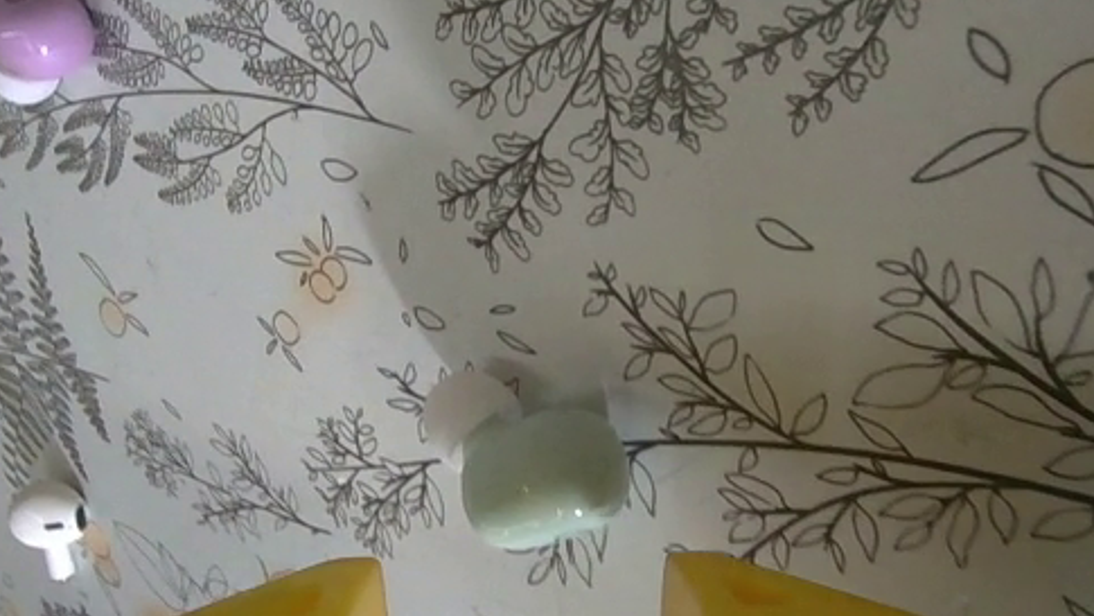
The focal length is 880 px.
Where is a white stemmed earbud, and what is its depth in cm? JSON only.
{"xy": [48, 511], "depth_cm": 19.3}
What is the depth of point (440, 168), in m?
0.109
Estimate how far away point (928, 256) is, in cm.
7.8
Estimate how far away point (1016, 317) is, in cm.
7.5
